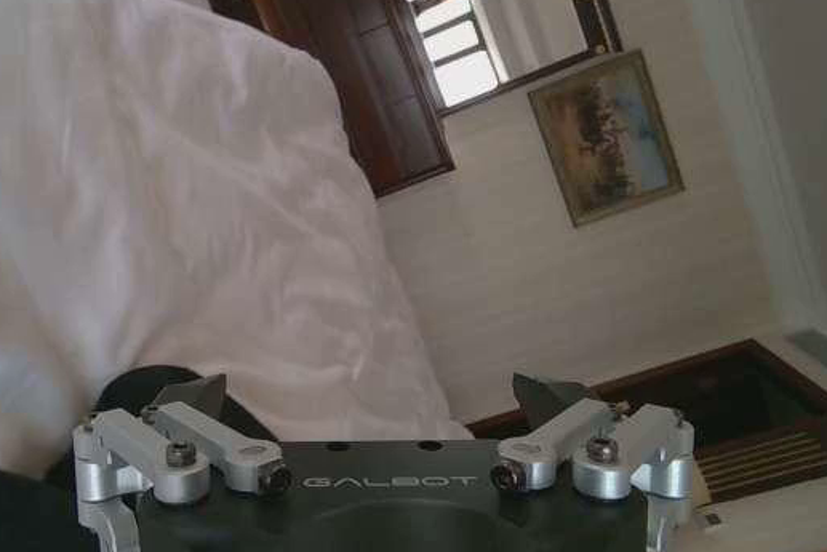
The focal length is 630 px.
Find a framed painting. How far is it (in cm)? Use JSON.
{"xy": [599, 114], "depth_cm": 328.8}
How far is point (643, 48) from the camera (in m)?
3.197
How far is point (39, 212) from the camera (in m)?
0.294
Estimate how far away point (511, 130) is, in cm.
336.7
